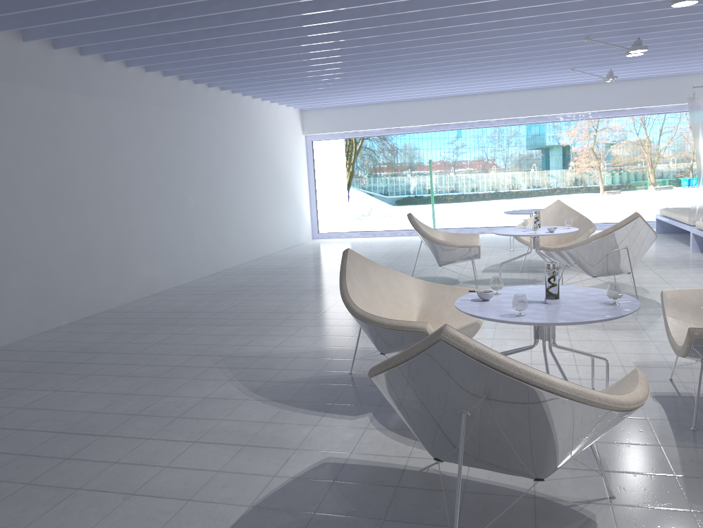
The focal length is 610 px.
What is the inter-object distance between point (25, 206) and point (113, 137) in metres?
1.41

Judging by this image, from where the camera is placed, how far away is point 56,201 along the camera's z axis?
5.46 meters

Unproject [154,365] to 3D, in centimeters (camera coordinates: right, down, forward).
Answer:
(-132, 68, 407)

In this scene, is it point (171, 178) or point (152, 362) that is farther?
point (171, 178)

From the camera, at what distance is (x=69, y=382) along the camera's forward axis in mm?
3812

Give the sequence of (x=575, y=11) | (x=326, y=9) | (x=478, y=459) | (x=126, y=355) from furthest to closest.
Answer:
(x=575, y=11)
(x=326, y=9)
(x=126, y=355)
(x=478, y=459)

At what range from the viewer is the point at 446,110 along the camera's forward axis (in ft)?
35.3

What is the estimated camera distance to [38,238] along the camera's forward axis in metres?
5.25

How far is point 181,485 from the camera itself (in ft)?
7.92

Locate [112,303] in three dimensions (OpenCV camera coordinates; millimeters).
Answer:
(-2423, 400, 6166)

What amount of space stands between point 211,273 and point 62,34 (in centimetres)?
372

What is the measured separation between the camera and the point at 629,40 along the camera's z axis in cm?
668

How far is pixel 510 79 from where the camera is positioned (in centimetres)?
905

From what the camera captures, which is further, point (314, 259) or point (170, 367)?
point (314, 259)

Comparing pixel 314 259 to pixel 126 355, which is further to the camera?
pixel 314 259

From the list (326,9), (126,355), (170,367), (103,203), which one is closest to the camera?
(170,367)

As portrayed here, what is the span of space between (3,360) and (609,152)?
429 inches

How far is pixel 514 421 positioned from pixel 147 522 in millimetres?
1347

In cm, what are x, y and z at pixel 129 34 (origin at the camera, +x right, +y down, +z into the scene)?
(-191, -197, 523)

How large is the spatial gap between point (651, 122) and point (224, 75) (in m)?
8.32

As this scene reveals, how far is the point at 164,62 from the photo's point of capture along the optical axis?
20.8ft

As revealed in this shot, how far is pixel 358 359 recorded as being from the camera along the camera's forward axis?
3.92 m

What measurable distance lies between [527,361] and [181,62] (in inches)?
197
